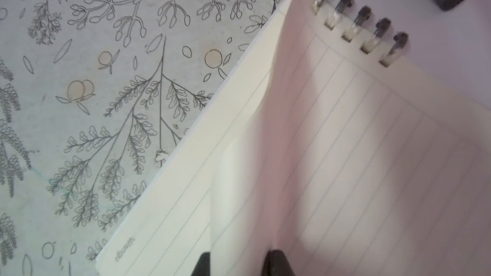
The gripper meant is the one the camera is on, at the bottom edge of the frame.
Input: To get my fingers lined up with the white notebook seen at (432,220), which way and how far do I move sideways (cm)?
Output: About 7.9 cm to the right.
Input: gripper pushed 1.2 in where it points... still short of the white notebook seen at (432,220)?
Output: No
